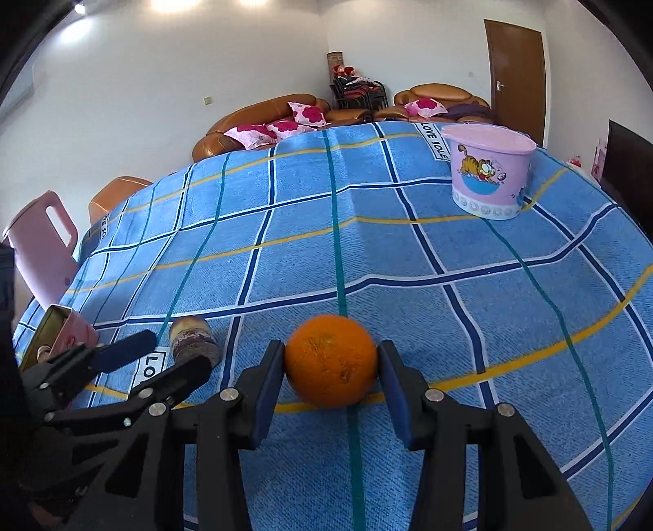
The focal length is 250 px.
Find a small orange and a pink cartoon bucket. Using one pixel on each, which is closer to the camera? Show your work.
Small orange: pixel (329, 360), depth ≈ 10.2 cm
Pink cartoon bucket: pixel (490, 157), depth ≈ 16.9 cm
Depths: 10.2 < 16.9
Closer: small orange
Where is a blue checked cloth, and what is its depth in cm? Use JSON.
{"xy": [531, 310], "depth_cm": 13.2}
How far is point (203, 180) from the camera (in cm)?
32.4
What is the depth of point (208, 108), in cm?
195.4
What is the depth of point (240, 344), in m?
0.159
